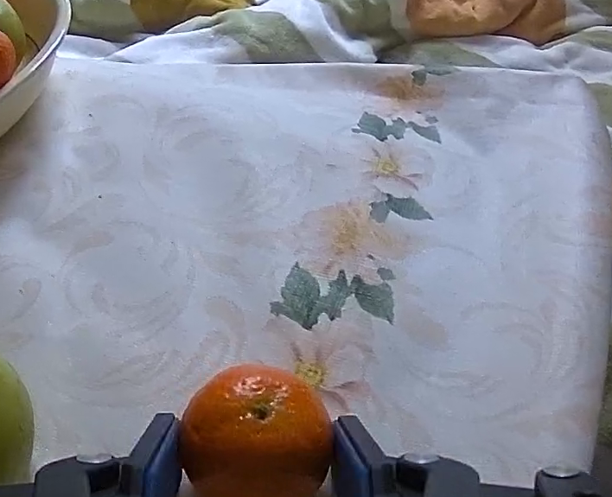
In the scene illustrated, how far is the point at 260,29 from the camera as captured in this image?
0.550 m

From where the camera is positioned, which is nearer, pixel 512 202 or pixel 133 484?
pixel 133 484

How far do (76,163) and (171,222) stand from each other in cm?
5.4

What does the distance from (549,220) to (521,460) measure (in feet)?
0.306

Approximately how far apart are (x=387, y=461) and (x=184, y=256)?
0.120 m

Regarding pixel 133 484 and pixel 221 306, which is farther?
pixel 221 306

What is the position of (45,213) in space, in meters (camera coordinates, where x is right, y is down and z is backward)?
(-0.094, -0.013, -0.220)

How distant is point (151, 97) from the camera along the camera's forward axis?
0.270m

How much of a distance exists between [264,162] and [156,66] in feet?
0.330

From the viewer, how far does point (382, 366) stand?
0.180 meters

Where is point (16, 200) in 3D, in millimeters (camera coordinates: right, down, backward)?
(-108, -19, -224)

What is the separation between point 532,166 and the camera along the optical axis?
0.774 ft

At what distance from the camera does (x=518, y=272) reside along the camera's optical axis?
19.9 centimetres

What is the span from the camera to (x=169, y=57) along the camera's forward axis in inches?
20.45

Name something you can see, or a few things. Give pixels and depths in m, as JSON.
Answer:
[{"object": "mandarin", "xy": [257, 451], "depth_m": 0.121}]

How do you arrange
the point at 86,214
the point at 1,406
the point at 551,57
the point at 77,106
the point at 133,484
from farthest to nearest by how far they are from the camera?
the point at 551,57 > the point at 77,106 > the point at 86,214 > the point at 1,406 > the point at 133,484

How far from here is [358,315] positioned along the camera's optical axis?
193mm

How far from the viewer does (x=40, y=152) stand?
243 millimetres
